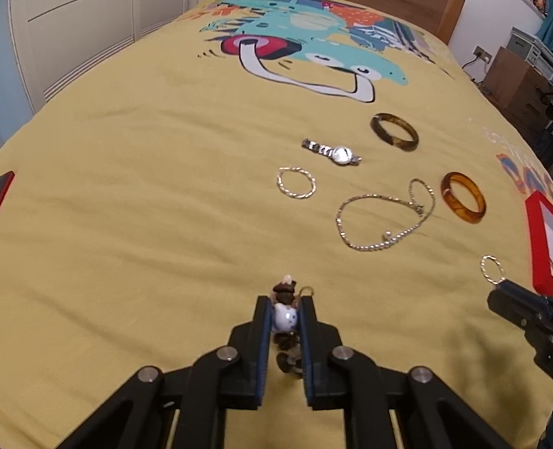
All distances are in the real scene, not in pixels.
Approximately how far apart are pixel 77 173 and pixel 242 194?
8.52 inches

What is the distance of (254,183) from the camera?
25.1 cm

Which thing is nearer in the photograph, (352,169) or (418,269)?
(418,269)

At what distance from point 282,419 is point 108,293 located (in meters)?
0.16

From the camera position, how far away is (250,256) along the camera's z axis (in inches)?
8.18

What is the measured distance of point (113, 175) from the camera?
244 mm

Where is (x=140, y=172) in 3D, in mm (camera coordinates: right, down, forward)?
(-146, -56, 247)

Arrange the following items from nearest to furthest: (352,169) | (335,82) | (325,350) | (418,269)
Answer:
(325,350) < (418,269) < (352,169) < (335,82)

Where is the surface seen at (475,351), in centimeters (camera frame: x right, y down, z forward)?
(18.7, 11.8, 16.8)

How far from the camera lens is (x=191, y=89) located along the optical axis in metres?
0.35

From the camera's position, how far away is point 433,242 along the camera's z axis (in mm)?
234

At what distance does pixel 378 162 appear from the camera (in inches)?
11.41

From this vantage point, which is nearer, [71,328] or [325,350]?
[325,350]

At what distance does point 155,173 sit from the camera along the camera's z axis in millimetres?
248

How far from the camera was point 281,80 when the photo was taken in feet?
1.26

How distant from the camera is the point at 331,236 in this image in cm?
22.8

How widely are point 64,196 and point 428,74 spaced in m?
0.94

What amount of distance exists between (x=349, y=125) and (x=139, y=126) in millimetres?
283

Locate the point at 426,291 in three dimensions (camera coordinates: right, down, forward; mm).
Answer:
(138, 61, 204)

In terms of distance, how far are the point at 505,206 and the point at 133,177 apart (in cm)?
50.9

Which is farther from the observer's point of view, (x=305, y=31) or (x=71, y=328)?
(x=305, y=31)

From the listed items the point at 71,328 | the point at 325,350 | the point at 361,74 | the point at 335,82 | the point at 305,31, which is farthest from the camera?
the point at 305,31

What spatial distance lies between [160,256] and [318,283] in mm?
131
